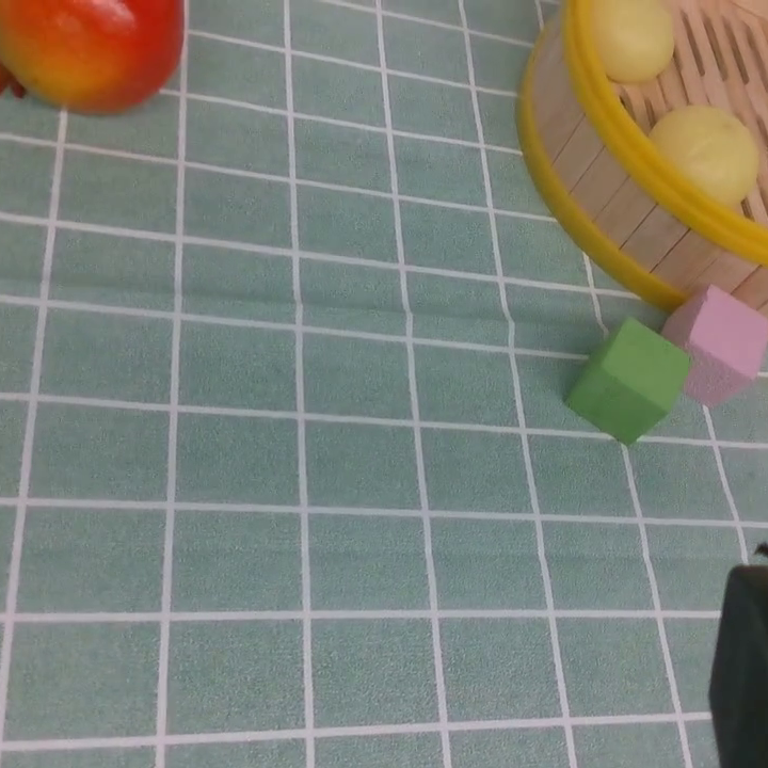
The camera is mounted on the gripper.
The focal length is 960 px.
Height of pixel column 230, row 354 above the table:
0.000 m
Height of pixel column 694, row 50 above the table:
0.030 m
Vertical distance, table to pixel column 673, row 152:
0.062 m
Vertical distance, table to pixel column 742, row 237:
0.062 m
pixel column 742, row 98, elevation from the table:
0.031 m
